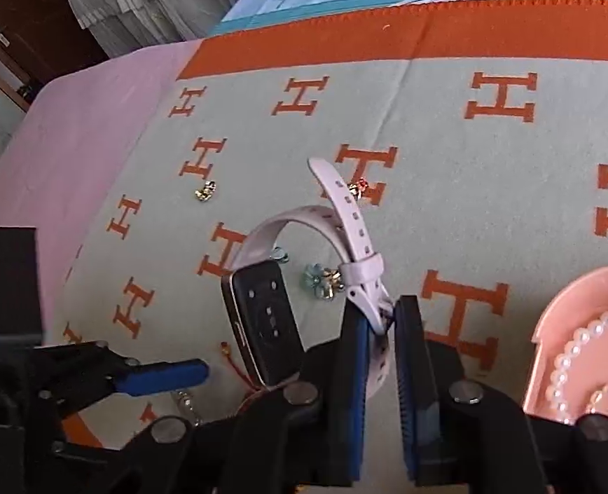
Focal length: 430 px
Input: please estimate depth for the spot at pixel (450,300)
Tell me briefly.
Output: Along the camera's viewing axis, the spot at pixel (450,300) is 20.9 cm out.
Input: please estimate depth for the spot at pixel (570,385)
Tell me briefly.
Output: Along the camera's viewing axis, the spot at pixel (570,385) is 15.5 cm out.
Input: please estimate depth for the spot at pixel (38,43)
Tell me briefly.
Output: Along the camera's viewing axis, the spot at pixel (38,43) is 251.4 cm out.
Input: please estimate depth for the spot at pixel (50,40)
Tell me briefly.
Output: Along the camera's viewing axis, the spot at pixel (50,40) is 256.8 cm out.
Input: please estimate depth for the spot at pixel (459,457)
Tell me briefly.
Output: Along the camera's viewing axis, the spot at pixel (459,457) is 6.6 cm out.
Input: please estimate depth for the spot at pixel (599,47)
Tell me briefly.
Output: Along the camera's viewing axis, the spot at pixel (599,47) is 21.5 cm out.
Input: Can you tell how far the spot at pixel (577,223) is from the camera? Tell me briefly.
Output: The distance between the lens and the spot at pixel (577,223) is 18.6 cm.
